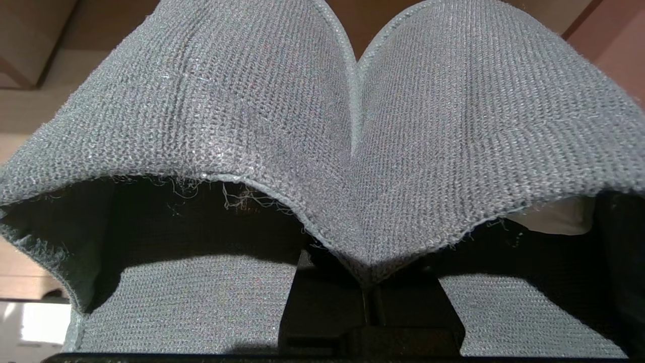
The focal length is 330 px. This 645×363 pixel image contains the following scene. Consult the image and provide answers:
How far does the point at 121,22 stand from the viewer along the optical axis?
0.878 m

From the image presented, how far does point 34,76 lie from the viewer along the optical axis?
2.553ft

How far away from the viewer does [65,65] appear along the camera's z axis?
32.56 inches

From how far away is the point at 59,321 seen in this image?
37.8 cm

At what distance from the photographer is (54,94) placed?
0.795 m

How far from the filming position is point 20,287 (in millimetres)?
626

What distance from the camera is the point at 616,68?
529 mm

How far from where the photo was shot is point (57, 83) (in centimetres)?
80.6
